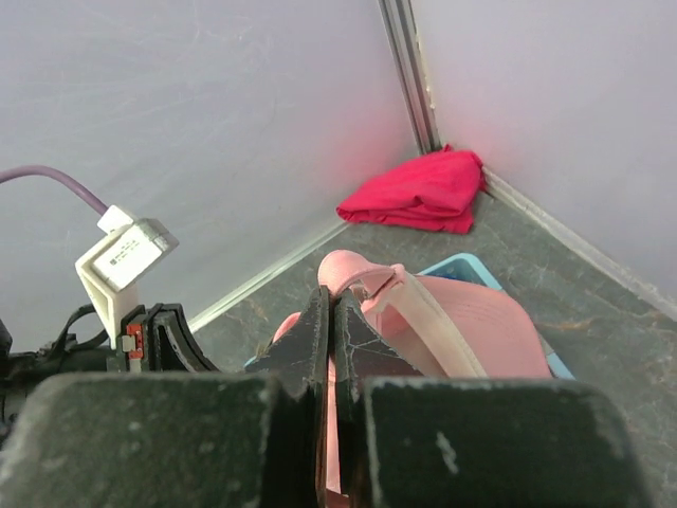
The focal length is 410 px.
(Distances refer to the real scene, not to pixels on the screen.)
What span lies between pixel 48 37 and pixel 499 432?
573 millimetres

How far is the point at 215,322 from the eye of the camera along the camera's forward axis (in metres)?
0.653

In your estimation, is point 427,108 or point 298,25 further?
point 427,108

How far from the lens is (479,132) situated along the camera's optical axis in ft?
1.944

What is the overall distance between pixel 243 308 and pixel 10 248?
0.319 m

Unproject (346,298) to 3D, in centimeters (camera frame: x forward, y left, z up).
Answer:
(13.0, -0.3, -1.4)

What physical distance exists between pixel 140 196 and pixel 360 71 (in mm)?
369

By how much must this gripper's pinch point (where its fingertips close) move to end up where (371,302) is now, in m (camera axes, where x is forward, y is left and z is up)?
(0.007, -0.015, -0.001)

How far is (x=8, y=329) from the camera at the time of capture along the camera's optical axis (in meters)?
0.604

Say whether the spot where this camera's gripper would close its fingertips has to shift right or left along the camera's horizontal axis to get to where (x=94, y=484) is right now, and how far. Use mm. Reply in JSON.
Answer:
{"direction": "left", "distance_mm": 16}

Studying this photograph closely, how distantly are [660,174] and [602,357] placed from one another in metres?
0.189

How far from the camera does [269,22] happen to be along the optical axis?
0.523m

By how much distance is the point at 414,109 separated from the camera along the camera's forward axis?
0.686 m

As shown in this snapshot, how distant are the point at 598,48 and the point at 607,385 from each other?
0.313 metres

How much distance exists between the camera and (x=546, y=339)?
0.454 metres

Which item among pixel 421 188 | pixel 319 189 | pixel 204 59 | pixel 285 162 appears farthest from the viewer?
pixel 319 189

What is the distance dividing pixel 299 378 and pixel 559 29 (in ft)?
1.394

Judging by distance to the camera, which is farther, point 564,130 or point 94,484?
point 564,130

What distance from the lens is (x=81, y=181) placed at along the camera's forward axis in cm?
53.3

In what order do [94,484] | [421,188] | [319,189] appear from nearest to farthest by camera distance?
[94,484]
[421,188]
[319,189]

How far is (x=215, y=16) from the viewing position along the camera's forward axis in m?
0.493

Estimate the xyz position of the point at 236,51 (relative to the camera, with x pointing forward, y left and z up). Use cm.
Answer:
(52.5, 13.0, 26.1)

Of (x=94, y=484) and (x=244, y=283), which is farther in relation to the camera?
(x=244, y=283)

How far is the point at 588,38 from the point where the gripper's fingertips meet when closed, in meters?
0.353

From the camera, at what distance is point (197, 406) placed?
3.3 centimetres

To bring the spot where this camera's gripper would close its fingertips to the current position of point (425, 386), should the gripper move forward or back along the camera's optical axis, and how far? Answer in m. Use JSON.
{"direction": "back", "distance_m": 0.116}

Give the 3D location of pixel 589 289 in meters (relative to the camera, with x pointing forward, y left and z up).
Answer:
(0.470, -0.289, -0.039)
